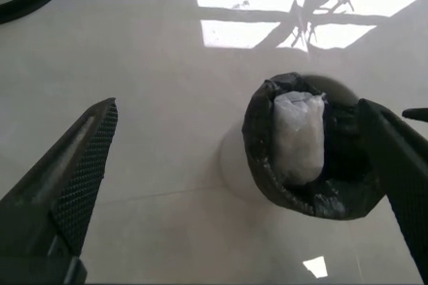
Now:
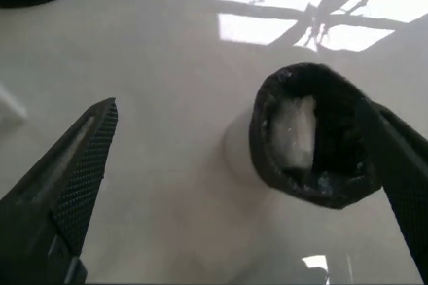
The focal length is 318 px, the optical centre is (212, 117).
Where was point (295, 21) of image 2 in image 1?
[278, 23]
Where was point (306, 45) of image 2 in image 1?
[294, 45]
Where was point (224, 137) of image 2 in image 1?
[217, 152]
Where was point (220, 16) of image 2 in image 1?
[203, 22]
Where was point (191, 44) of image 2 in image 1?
[174, 54]
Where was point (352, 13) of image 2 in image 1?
[335, 11]
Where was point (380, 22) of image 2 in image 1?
[370, 19]
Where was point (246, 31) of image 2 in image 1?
[232, 37]
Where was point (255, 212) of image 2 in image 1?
[257, 230]
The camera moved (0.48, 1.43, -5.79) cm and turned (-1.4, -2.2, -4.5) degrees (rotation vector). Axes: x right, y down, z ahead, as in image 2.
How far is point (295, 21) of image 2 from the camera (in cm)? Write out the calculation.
In image 1: (278, 23)
Lens distortion: small
With the camera's turn undone = (278, 23) rotated by (1.4, 2.2, 4.5) degrees = (299, 20)
Shift in x = 299 - 295 = 4 px, too small to triangulate
Estimated depth ≈ 91.0 cm
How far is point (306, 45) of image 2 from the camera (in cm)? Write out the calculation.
In image 1: (294, 45)
Lens distortion: small
With the camera's turn undone = (294, 45) rotated by (1.4, 2.2, 4.5) degrees = (313, 43)
Shift in x = 313 - 306 = 7 px, too small to triangulate
Estimated depth ≈ 90.6 cm
